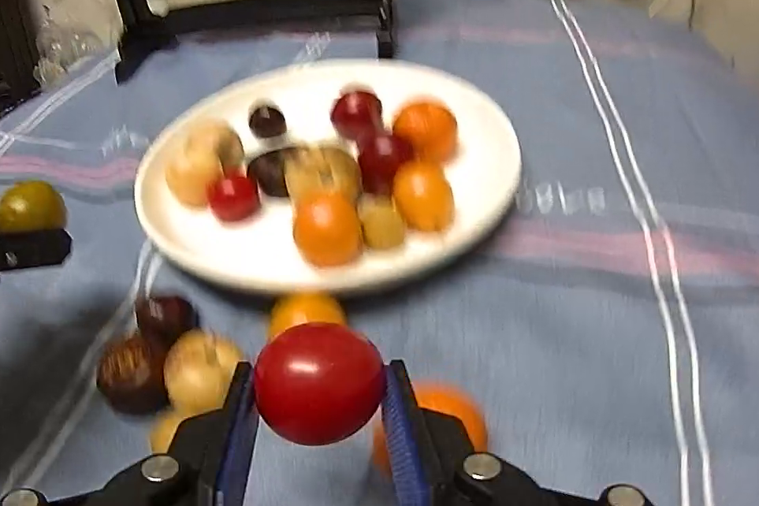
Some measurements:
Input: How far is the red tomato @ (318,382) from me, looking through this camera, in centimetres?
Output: 10.5
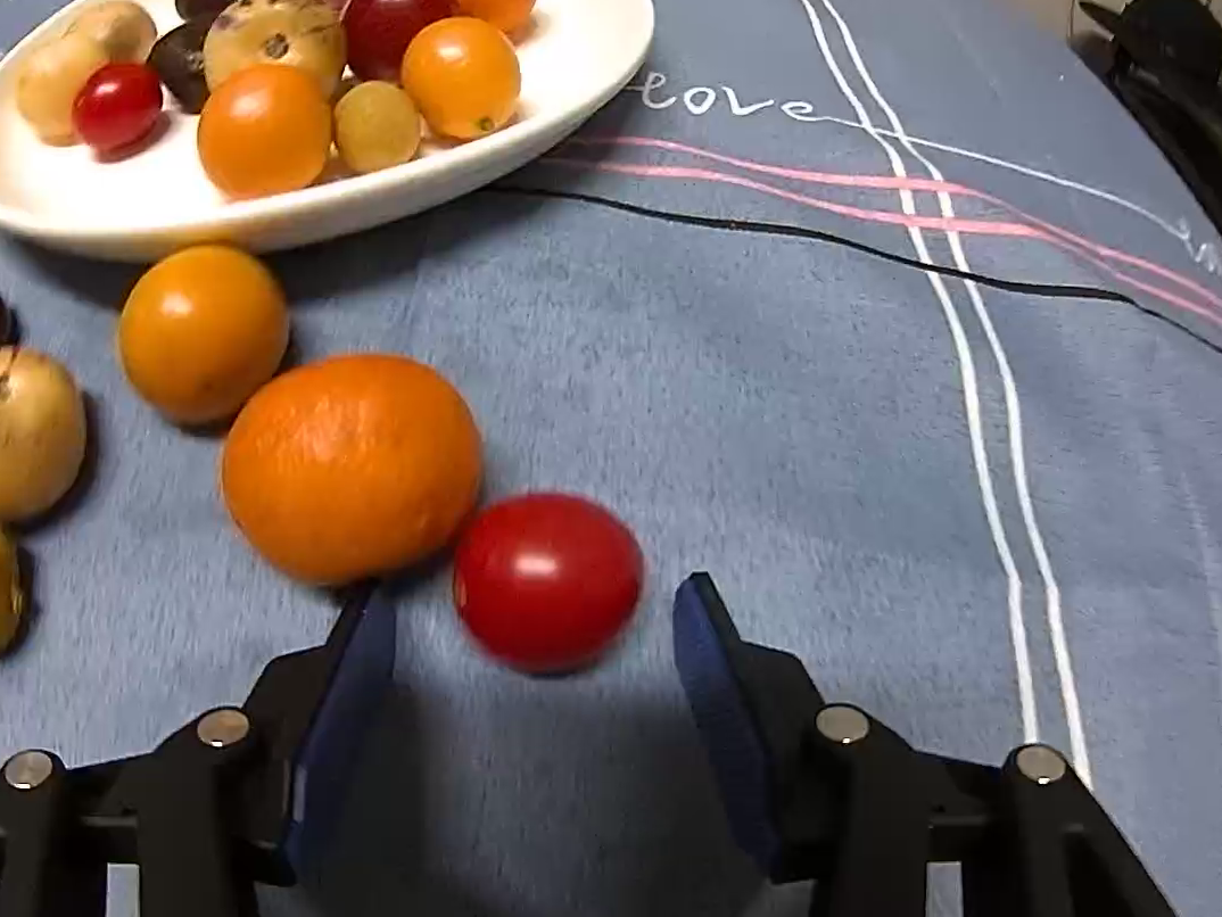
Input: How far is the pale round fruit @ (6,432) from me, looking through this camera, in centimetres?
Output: 11.2
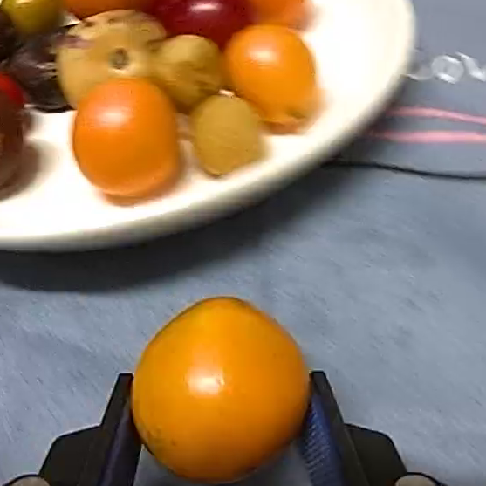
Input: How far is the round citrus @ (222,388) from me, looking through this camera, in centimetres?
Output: 10.0
